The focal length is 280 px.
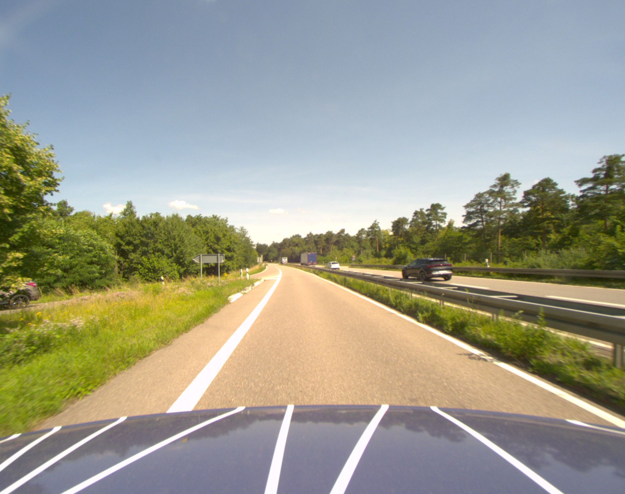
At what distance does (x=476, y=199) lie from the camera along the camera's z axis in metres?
69.2

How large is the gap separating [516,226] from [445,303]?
94.8 metres

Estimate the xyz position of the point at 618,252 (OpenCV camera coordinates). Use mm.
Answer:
(13220, 329, 13299)

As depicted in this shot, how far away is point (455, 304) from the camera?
6376 millimetres

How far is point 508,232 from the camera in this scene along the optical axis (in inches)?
3329

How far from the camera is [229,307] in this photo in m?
10.8

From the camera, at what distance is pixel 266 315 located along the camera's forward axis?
880 centimetres

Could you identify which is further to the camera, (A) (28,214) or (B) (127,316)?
(B) (127,316)

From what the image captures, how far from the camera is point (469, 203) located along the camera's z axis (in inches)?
2773

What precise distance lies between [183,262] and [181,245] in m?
2.19

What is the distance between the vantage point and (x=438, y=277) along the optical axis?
16.8 m

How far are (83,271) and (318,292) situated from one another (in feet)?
66.4

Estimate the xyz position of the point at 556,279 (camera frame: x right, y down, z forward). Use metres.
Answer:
(12.22, 1.73, 15.05)

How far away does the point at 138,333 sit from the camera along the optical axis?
20.9 feet

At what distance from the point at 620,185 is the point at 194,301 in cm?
7006

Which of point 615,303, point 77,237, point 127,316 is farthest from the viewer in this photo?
point 77,237

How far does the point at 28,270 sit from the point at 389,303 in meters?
10.4

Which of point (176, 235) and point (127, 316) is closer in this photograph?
point (127, 316)

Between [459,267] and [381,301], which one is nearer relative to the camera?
[381,301]

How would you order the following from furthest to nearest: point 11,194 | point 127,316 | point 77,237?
point 77,237 > point 127,316 > point 11,194

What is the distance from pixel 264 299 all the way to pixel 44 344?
8743 mm

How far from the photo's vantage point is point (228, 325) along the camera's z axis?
24.5 feet

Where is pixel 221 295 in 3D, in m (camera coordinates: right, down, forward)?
(-4.18, 2.20, 12.16)
